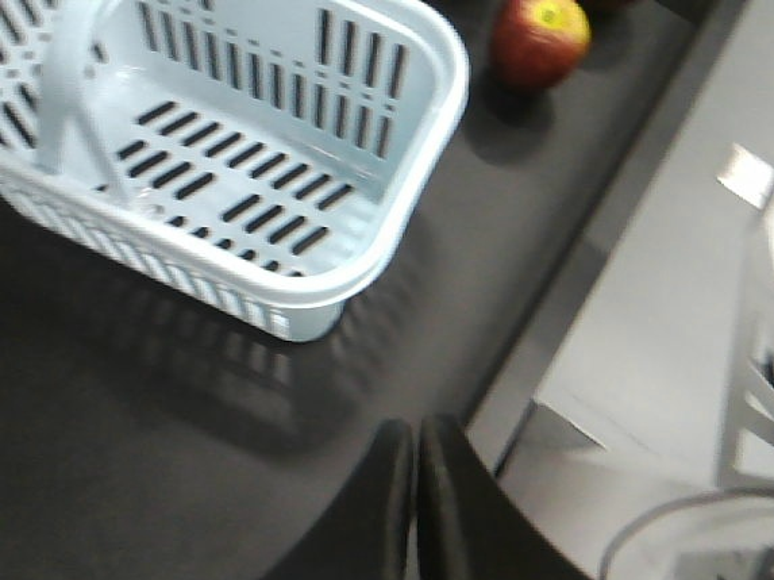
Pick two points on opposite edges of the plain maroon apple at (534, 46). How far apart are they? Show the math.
True span: about 7.3 cm
Edge pixels: (491, 46), (588, 46)
Apparent span = 588 - 491 = 97 px
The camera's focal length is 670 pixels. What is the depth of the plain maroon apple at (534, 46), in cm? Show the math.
Depth = focal length * true span / apparent span = 670 * 7.3 / 97 = 50.4 cm
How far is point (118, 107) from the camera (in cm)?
49.0
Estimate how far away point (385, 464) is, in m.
0.10
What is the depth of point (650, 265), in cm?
135.9
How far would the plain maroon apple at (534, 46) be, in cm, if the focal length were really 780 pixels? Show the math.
Depth = focal length * true span / apparent span = 780 * 7.3 / 97 = 58.7 cm
